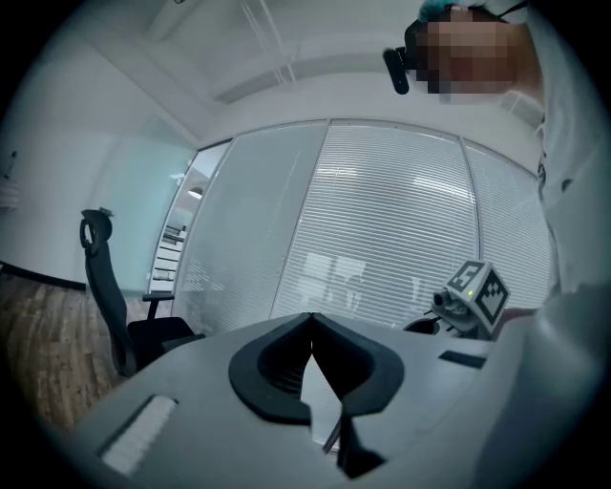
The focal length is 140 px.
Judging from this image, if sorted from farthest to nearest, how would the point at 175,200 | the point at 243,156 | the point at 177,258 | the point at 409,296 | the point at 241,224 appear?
the point at 177,258 → the point at 175,200 → the point at 243,156 → the point at 241,224 → the point at 409,296

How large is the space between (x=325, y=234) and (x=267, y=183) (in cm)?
62.0

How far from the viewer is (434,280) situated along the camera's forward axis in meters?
0.583

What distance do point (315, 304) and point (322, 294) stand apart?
0.064 m

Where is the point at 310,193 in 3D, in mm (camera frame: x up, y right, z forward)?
(322, 29, 912)

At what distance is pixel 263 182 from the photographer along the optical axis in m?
1.067

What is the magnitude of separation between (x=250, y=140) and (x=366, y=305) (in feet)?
5.855

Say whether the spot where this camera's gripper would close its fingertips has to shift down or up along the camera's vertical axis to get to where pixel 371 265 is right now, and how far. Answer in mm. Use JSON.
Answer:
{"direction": "down", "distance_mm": 62}

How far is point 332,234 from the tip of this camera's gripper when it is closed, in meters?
0.716

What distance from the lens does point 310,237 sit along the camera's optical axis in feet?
2.755

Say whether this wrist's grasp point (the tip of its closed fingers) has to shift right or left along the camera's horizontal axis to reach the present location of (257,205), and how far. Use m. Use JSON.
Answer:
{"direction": "left", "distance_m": 0.374}

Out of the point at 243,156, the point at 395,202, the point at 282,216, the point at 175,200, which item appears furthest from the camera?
the point at 175,200

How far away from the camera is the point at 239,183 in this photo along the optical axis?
1.163m

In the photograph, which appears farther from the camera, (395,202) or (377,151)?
(377,151)

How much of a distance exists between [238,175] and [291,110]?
2.988ft

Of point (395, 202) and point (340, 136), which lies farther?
point (340, 136)

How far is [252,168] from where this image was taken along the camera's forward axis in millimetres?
1159

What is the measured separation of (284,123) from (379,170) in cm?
104.8

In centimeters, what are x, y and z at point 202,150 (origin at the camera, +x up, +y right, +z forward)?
(143.3, -160.3, 172.6)

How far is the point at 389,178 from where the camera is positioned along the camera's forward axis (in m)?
0.777

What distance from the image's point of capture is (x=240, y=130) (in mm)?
1398

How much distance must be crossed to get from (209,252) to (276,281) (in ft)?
2.289

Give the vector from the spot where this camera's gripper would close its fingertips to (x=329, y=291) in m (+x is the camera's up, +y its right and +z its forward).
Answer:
(-0.206, 0.116, 0.624)

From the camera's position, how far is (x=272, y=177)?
3.457ft

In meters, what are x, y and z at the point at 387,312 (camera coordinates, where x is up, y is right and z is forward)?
(-0.348, 0.400, 0.620)

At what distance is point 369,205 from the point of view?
0.777m
